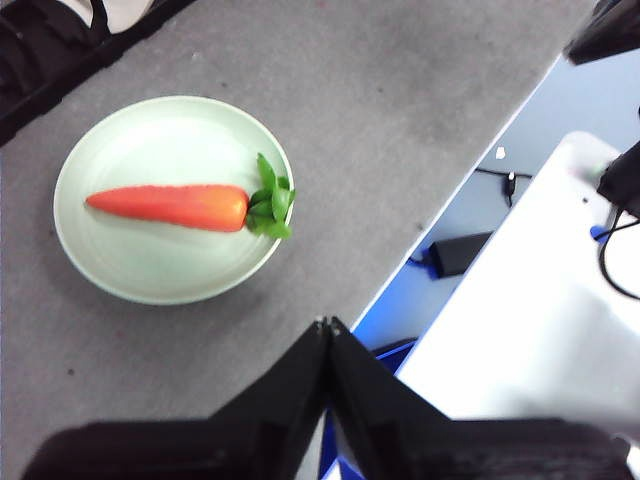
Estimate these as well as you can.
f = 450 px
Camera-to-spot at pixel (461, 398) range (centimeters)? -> 36.9
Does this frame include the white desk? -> yes
